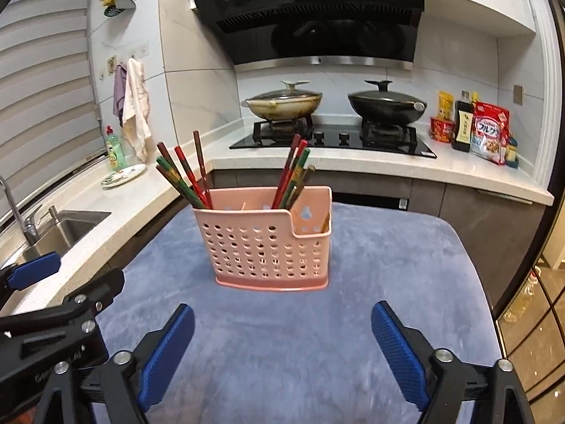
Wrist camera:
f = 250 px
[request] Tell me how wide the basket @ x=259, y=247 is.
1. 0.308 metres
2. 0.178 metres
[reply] 2. 0.178 metres
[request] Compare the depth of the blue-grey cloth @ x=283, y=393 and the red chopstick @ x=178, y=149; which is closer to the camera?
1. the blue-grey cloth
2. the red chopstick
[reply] 1. the blue-grey cloth
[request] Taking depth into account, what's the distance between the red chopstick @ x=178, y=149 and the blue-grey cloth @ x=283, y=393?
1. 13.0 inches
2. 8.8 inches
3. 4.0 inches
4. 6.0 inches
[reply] 1. 13.0 inches
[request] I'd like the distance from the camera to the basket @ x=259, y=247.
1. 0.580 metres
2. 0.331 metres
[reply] 2. 0.331 metres
